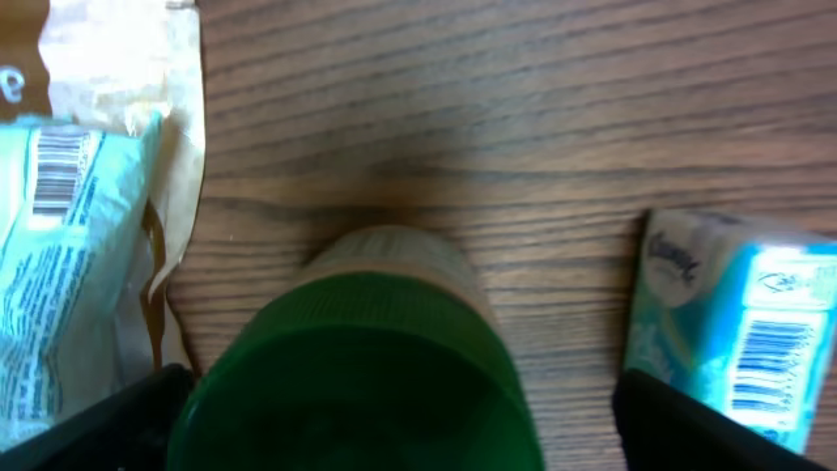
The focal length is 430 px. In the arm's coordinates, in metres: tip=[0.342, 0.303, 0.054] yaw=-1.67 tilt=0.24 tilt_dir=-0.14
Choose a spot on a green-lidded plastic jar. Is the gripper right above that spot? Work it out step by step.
Green-lidded plastic jar: pixel (361, 381)
Where the gripper would land: (413, 300)
Offset right in the image ≈ -0.008 m
Offset up in the image ≈ 0.018 m (measured parallel to the ground, though from here the point appears below the landing spot)
Image right, in the arm's axes = (cos(yaw), sin(yaw)) = (cos(-1.67), sin(-1.67)) = (-0.099, -0.995)
Image up, in the arm's axes = (-sin(yaw), cos(yaw)) = (0.995, -0.099)
Move = offset right × image right + offset up × image up = -0.008 × (-0.099, -0.995) + 0.018 × (0.995, -0.099) = (0.019, 0.006) m
Goal = tip + move = (0.342, 0.303) + (0.019, 0.006) = (0.361, 0.309) m
Length of the move = √(0.019² + 0.006²) = 0.01992 m
Lined up (within 0.02 m)? 0.01992 < 0.02, so yes
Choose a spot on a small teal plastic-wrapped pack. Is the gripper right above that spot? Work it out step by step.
Small teal plastic-wrapped pack: pixel (73, 168)
Where the gripper would land: (413, 300)
Offset right in the image ≈ -0.092 m
Offset up in the image ≈ 0.048 m
Image right, in the arm's axes = (cos(yaw), sin(yaw)) = (cos(-1.67), sin(-1.67)) = (-0.099, -0.995)
Image up, in the arm's axes = (-sin(yaw), cos(yaw)) = (0.995, -0.099)
Move = offset right × image right + offset up × image up = -0.092 × (-0.099, -0.995) + 0.048 × (0.995, -0.099) = (0.057, 0.087) m
Goal = tip + move = (0.342, 0.303) + (0.057, 0.087) = (0.399, 0.390) m
Length of the move = √(0.057² + 0.087²) = 0.104 m
Lined up (within 0.02 m)? 0.104 ≥ 0.02, so no
